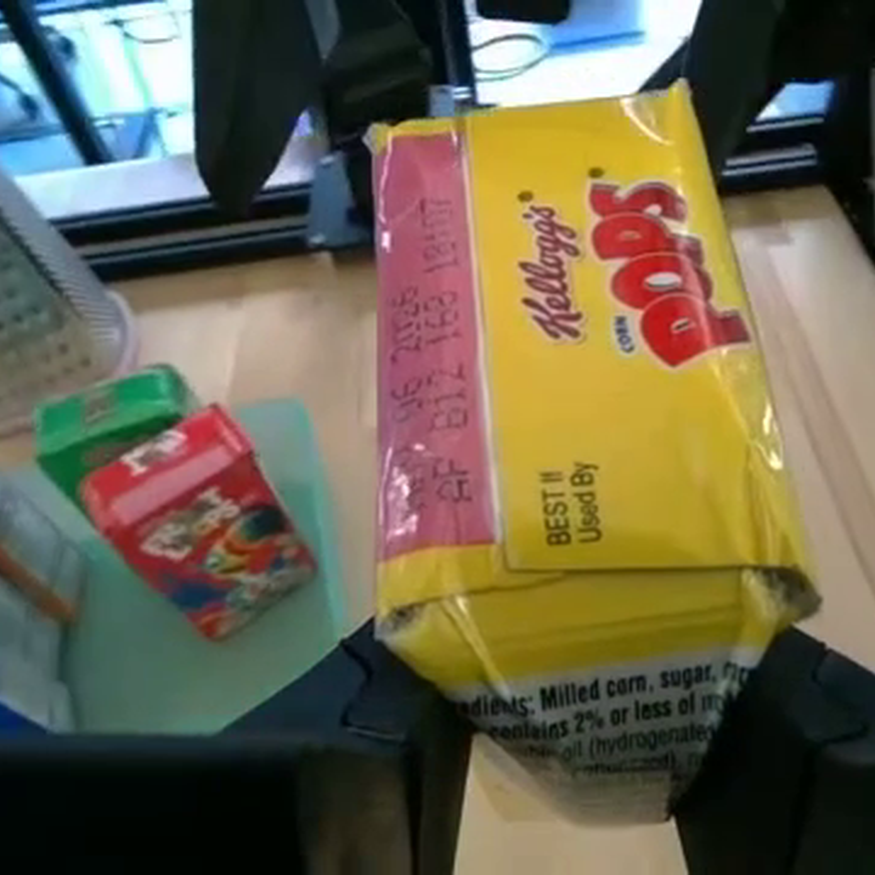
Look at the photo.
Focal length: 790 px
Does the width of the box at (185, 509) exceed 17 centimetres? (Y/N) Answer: N
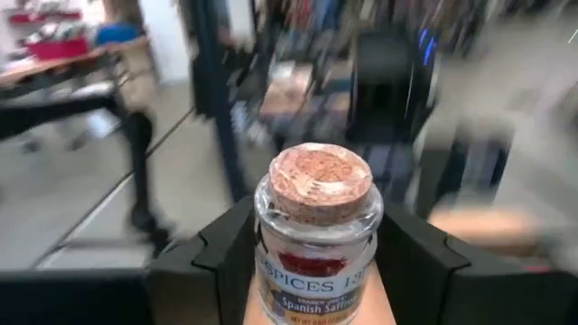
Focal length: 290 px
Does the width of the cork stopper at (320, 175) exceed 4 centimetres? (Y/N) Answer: N
